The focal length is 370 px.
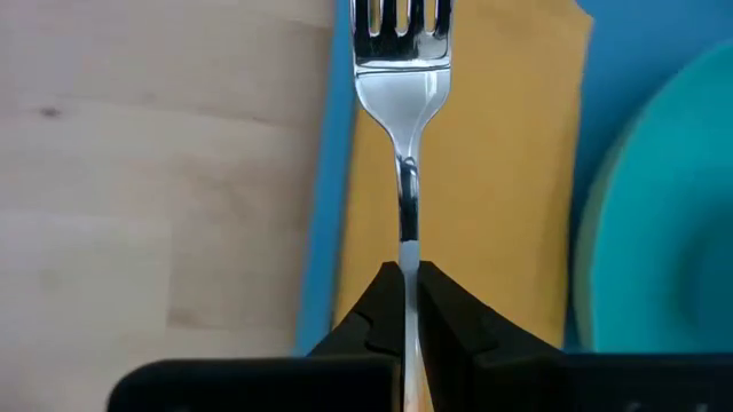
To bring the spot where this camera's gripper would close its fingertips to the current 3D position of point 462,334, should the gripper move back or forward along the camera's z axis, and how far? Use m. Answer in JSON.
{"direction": "back", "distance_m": 0.045}

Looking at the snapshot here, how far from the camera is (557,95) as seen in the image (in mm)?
195

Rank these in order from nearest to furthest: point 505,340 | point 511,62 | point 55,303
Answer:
point 505,340, point 55,303, point 511,62

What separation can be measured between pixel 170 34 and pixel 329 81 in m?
0.07

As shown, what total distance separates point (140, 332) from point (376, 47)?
0.486 feet

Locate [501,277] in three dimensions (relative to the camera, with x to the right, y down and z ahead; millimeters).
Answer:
(67, 34, 188)

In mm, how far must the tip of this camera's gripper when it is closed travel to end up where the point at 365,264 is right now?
61

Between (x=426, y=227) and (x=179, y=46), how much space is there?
13.4 cm

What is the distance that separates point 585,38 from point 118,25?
22.6cm

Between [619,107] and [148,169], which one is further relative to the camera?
[619,107]

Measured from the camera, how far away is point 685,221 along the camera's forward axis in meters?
0.22

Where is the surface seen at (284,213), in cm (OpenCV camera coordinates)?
(-3.8, 0.1, 16.6)

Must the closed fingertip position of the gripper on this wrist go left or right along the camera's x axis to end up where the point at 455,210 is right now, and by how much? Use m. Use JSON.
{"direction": "right", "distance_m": 0.031}

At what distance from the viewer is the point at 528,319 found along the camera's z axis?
0.19m

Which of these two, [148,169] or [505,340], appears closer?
[505,340]

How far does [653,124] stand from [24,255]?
30.4 centimetres

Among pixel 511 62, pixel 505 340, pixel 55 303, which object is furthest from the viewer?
pixel 511 62

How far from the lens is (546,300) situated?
19.6 centimetres

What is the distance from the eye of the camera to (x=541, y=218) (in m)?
0.19

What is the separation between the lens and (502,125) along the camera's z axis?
0.609ft

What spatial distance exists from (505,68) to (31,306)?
23.4 centimetres

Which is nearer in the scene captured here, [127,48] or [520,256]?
[127,48]

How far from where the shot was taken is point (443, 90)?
98 millimetres

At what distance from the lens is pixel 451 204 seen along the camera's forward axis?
0.18 meters

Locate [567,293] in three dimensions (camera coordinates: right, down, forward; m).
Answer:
(0.107, 0.045, 0.200)

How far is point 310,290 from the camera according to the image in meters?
0.17

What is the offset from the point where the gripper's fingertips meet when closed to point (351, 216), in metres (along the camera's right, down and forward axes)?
(-0.018, -0.016, 0.058)
